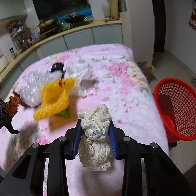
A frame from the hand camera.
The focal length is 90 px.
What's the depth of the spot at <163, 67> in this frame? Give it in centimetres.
It's roughly 131.0 cm from the lens.
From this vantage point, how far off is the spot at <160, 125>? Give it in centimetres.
Roughly 14.5 cm.
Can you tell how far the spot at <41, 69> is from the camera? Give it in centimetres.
Roughly 40.1 cm.
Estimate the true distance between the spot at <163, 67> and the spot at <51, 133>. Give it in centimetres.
approx 182.9 cm
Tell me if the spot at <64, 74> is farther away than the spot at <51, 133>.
yep
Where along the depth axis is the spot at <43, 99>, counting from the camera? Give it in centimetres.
The depth is 17.3 cm.
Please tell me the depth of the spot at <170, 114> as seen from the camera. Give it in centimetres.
I'd estimate 32.3 cm.
